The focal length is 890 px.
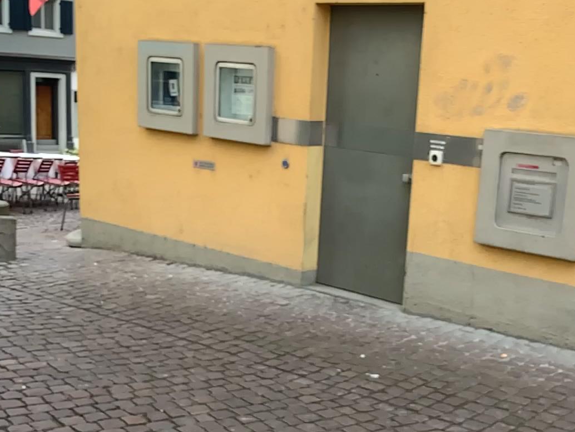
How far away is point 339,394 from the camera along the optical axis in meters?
4.06

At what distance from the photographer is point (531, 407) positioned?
3.96 meters

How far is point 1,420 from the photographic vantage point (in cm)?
357

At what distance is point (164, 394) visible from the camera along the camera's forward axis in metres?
3.96

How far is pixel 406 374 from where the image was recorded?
14.5ft
